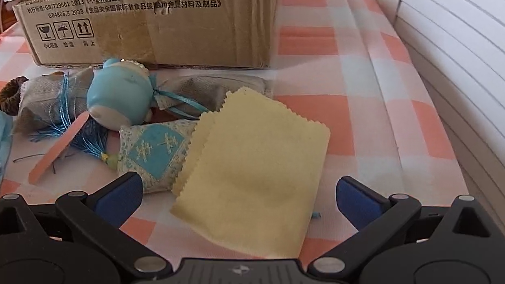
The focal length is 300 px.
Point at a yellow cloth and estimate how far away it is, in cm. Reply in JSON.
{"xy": [247, 184], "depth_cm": 14.4}
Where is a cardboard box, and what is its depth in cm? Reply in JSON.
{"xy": [190, 1], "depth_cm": 20.8}
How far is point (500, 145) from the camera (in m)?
0.233
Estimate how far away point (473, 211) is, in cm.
7.5
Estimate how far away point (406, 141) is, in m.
0.181
